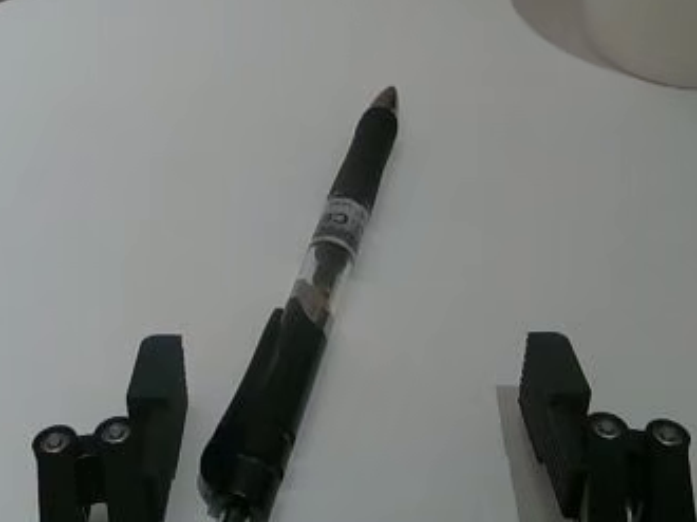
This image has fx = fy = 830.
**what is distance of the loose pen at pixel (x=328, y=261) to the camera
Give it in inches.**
Approx. 7.4 inches

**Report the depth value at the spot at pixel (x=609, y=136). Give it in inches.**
Approx. 9.4 inches

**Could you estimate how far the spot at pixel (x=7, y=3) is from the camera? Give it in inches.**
Approx. 10.3 inches

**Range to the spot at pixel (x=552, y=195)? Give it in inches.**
Approx. 8.7 inches

